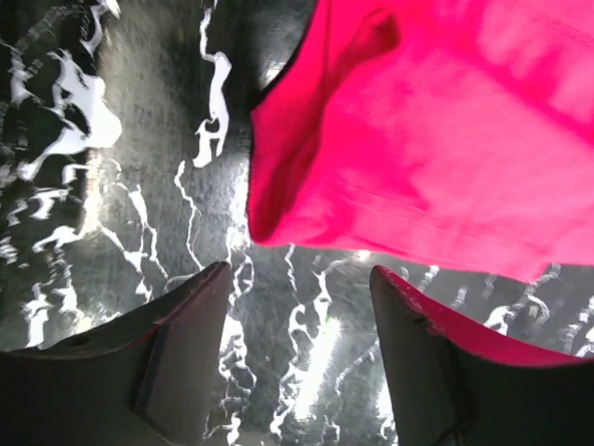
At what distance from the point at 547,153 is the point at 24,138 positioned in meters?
0.254

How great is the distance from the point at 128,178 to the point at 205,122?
0.148 feet

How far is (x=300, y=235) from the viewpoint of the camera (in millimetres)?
189

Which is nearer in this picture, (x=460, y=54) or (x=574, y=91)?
(x=460, y=54)

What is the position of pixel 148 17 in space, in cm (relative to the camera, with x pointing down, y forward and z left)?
(-8.2, 15.5, 5.9)

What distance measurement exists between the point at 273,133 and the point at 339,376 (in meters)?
0.197

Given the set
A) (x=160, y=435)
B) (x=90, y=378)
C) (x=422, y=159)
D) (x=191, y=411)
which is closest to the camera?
(x=90, y=378)

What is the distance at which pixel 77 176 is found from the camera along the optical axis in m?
0.178

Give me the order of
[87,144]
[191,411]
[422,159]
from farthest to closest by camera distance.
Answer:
[422,159] > [87,144] > [191,411]

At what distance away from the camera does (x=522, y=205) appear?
8.87 inches

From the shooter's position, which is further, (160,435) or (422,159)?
(422,159)

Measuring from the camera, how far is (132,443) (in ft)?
0.242

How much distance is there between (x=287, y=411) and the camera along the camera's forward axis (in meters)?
0.299

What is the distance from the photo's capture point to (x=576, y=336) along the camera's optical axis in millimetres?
348

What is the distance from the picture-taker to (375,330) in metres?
0.278

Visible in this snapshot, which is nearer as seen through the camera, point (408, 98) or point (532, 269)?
point (408, 98)

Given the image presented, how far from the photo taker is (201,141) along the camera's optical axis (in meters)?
0.184

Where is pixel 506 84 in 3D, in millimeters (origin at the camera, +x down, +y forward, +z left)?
(-69, 190, -104)

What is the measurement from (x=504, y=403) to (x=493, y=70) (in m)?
0.181

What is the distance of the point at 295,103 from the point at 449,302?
189 millimetres

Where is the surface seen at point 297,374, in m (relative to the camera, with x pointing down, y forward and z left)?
(0.109, 0.281, 0.000)

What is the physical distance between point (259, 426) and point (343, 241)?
0.186 m

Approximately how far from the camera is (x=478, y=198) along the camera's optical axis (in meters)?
0.215
